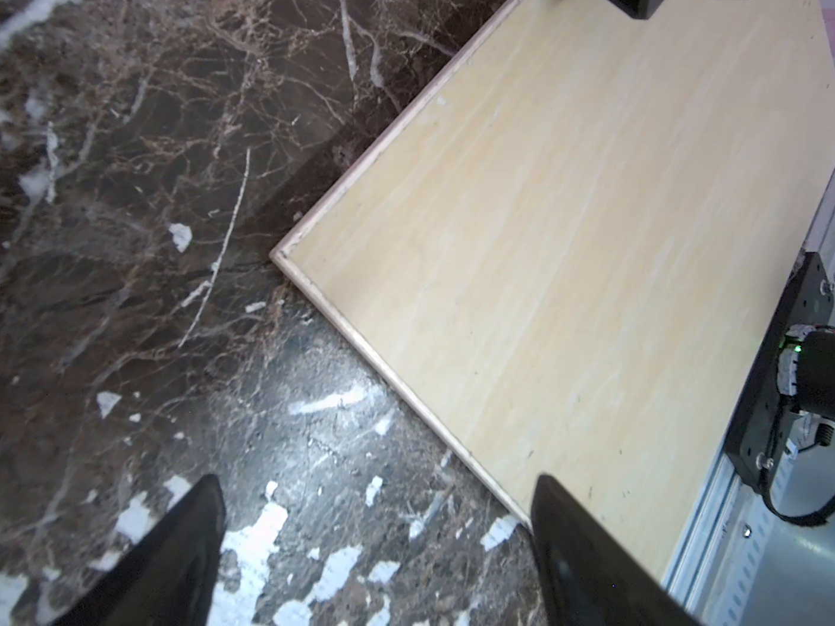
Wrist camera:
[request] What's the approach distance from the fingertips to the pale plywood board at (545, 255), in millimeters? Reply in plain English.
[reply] For the fingertips to be even with the pale plywood board at (545, 255), the arm must advance 118mm.
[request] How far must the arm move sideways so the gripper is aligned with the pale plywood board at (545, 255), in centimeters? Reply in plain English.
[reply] Seen from the wrist camera, the pale plywood board at (545, 255) is offset from the fingertips by 8cm to the right.
